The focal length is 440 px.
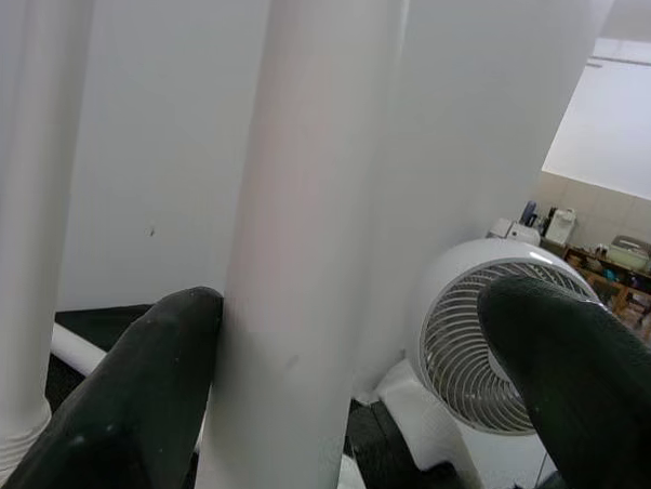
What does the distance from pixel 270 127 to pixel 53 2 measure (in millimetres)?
231

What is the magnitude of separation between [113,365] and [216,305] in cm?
2.9

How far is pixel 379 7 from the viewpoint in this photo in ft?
0.27

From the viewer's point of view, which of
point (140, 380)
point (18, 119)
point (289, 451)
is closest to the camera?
point (140, 380)

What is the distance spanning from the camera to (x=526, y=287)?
0.09 meters

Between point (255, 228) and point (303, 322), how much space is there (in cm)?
2.1

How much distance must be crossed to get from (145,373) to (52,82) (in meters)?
0.25

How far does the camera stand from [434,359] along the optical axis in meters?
0.62

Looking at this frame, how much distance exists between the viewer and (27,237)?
0.27 m

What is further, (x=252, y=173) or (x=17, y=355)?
(x=17, y=355)

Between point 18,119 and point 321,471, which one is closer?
point 321,471

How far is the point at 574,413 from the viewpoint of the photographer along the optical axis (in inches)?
2.80

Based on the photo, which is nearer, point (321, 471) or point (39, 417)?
point (321, 471)

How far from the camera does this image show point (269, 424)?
0.270 feet

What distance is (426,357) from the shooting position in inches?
24.33

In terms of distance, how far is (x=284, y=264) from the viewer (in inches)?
3.26

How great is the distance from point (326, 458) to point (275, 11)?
0.296 ft

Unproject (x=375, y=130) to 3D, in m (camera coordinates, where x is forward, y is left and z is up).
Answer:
(0.085, -0.010, 0.022)

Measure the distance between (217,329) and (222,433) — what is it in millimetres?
21

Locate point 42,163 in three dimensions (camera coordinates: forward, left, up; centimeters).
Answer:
(25.6, 16.9, 4.8)

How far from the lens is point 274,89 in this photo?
8.7 cm

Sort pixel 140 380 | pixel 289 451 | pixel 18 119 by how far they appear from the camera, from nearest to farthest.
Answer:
pixel 140 380
pixel 289 451
pixel 18 119

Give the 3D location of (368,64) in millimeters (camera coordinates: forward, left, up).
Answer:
(83, -8, 34)
